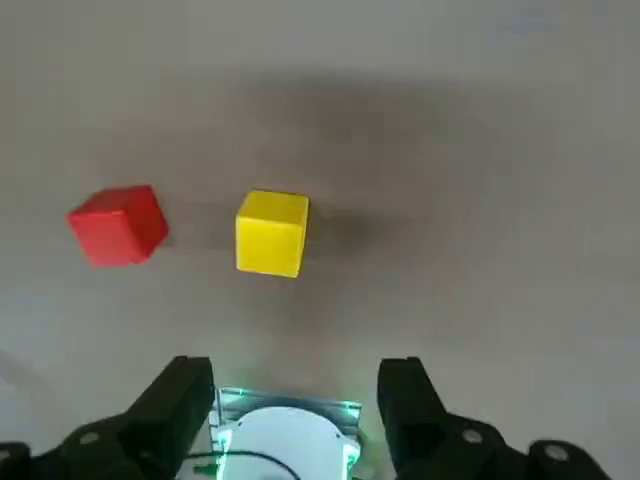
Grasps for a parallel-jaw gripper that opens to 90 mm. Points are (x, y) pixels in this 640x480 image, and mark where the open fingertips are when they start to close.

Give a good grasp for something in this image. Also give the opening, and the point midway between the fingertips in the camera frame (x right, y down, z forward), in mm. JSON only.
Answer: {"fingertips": [[90, 175], [164, 259]], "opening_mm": 89, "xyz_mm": [-162, -20, 321]}

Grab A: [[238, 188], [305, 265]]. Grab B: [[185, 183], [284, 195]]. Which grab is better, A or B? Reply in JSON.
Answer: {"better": "A", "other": "finger_hits_object"}

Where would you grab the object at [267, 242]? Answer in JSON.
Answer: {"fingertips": [[231, 223], [318, 234]]}

